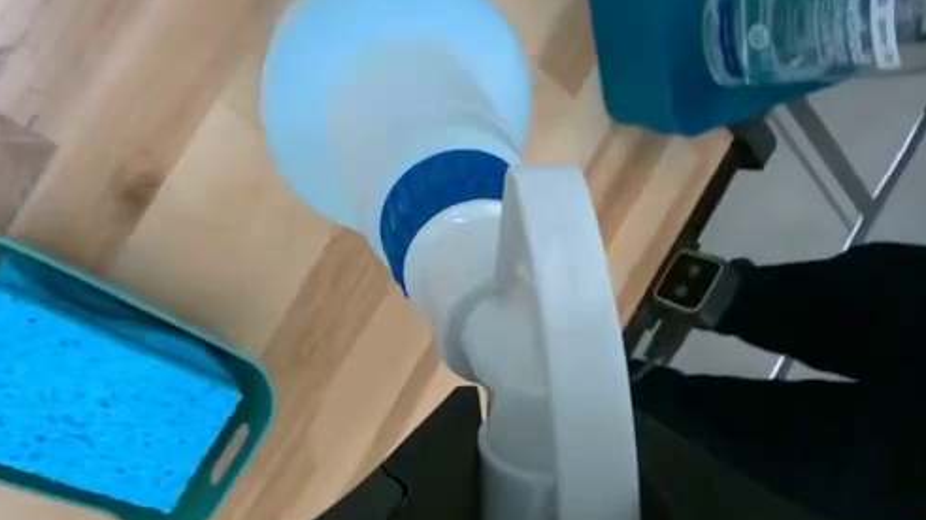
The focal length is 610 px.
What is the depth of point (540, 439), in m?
0.07
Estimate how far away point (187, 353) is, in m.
0.27
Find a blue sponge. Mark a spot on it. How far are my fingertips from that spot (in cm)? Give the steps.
Where the fingertips would meet: pixel (537, 415), depth ≈ 11.0 cm
Blue sponge: pixel (38, 396), depth ≈ 23.5 cm
Ahead = object depth − fingertip depth = 23.5 − 11.0 = 12.5 cm
Right of the fingertips ≈ -18.2 cm
Down from the fingertips ≈ 1.5 cm
Total distance = √(ahead² + right² + down²) = √(12.5² + (-18.2)² + 1.5²) = 22.1 cm
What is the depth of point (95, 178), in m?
0.29
